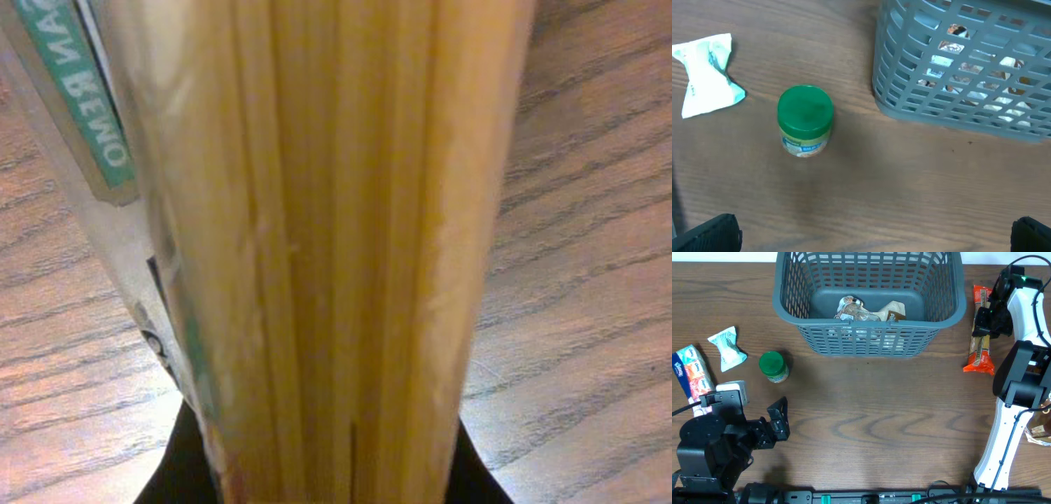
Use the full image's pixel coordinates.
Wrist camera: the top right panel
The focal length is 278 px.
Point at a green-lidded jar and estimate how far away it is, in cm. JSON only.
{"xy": [805, 118], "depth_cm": 32.3}
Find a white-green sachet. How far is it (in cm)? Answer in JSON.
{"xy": [707, 73], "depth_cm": 35.9}
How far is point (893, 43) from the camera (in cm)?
30.7
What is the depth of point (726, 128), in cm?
37.9
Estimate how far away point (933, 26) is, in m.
0.267
